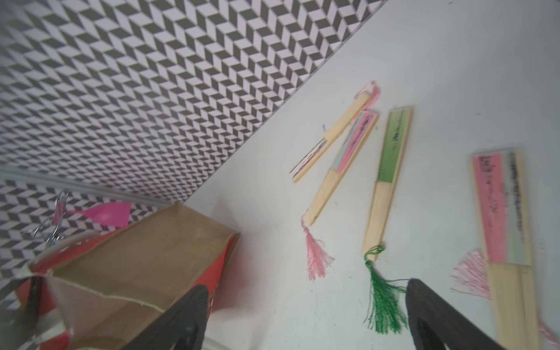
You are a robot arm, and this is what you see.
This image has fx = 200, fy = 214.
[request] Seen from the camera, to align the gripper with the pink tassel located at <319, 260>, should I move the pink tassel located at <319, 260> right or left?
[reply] left
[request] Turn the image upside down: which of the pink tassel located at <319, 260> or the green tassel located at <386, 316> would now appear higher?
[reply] the green tassel
